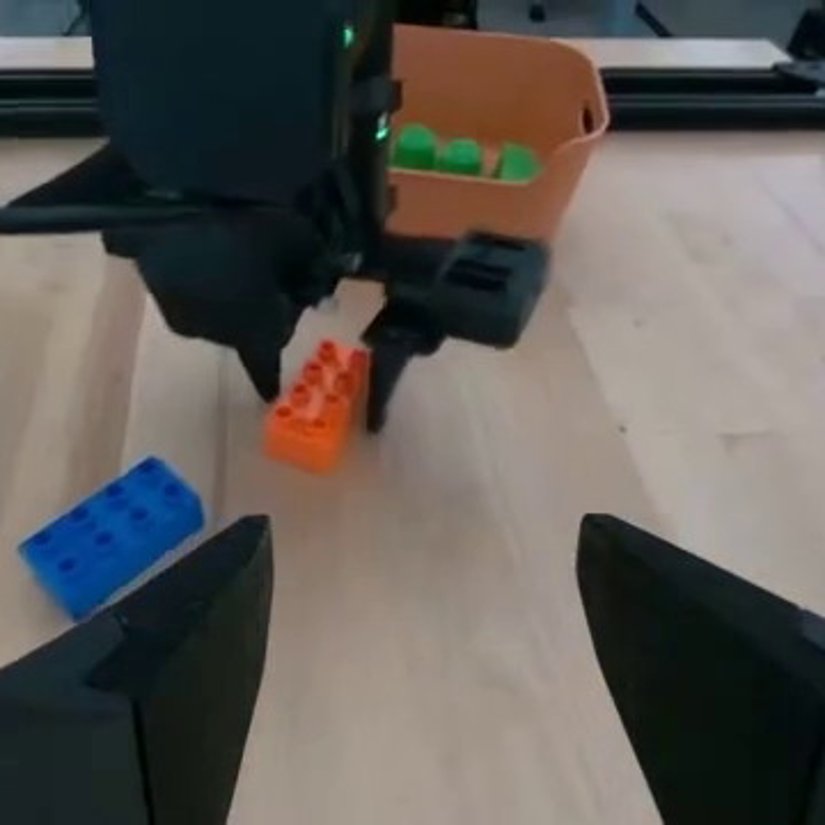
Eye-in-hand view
* **the blocks lateral side:** left
* **measured depth of the blocks:** 33cm
